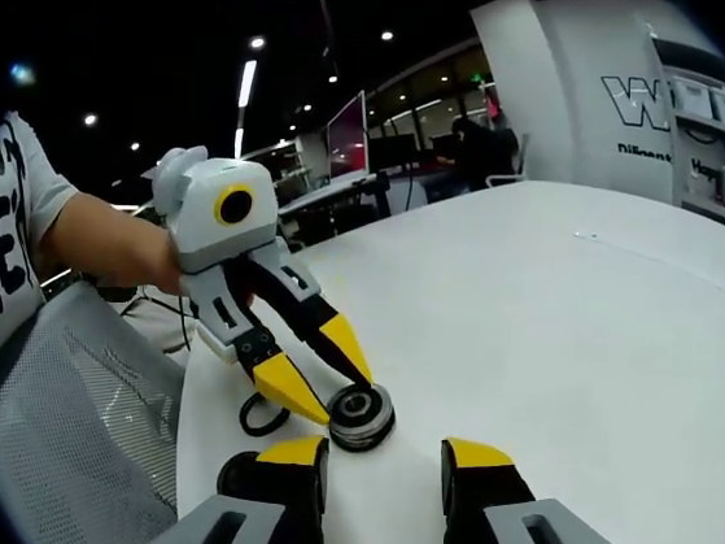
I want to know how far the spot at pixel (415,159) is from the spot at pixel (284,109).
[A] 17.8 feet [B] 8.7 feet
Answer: [B] 8.7 feet
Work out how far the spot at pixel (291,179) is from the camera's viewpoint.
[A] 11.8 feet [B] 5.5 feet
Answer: [A] 11.8 feet
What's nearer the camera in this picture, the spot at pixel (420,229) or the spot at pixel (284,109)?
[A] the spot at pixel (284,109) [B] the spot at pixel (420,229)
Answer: [B] the spot at pixel (420,229)
